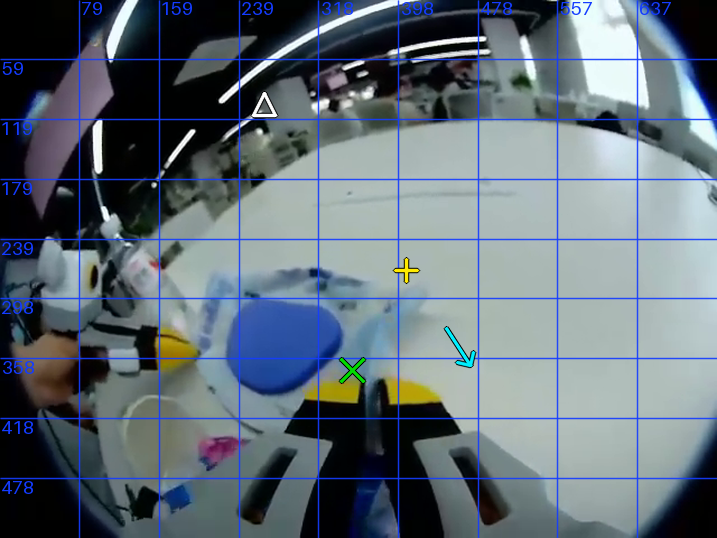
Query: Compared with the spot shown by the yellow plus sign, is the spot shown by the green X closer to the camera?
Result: yes
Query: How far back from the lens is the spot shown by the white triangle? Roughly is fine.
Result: about 382 centimetres
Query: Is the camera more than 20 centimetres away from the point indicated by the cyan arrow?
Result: no
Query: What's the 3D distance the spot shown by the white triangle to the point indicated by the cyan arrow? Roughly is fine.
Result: about 577 centimetres
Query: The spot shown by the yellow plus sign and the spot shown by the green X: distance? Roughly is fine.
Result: about 9 centimetres
